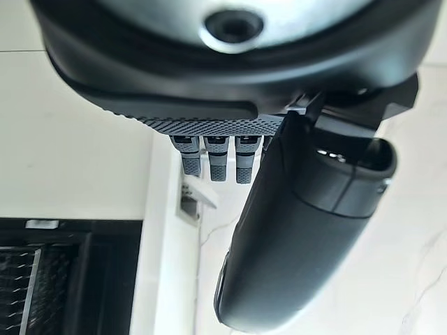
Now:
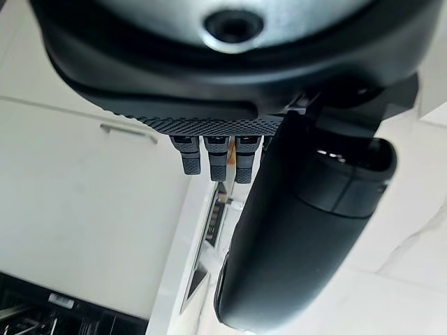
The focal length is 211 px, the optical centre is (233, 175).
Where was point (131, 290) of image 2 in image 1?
[121, 195]
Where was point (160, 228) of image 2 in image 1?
[139, 130]
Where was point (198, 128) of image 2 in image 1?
on the gripper
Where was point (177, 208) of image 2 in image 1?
hidden
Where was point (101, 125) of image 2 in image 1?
hidden
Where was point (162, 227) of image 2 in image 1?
[141, 129]
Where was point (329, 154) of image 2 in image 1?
on the gripper
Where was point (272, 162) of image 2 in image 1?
on the gripper
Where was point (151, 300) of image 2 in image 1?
[144, 199]
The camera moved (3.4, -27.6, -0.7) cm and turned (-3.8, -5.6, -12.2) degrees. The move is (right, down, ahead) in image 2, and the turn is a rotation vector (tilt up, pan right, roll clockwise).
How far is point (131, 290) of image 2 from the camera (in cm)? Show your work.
Same point in image 1: (121, 195)
Lens distortion: small
With the camera's turn undone = (121, 195) rotated by (3.8, 5.6, 12.2) degrees = (146, 160)
Disparity in y = 160 − 290 = -130 px
Pixels from centre = 160 − 175 = -15 px
Depth = (focal length × move down − pixels from centre × move ahead) / disparity = (211 × (-27.6) − (-15) × (-0.7)) / (-130) = (-5823.6 − 10.5) / (-130) = -5834.1 / (-130) = 44.9 cm
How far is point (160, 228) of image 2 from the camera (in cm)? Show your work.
Same point in image 1: (139, 130)
Lens distortion: small
With the camera's turn undone = (139, 130) rotated by (3.8, 5.6, 12.2) degrees = (174, 101)
Disparity in y = 101 − 228 = -127 px
Pixels from centre = 101 − 175 = -74 px
Depth = (focal length × move down − pixels from centre × move ahead) / disparity = (211 × (-27.6) − (-74) × (-0.7)) / (-127) = (-5823.6 − 51.8) / (-127) = -5875.4 / (-127) = 46.3 cm
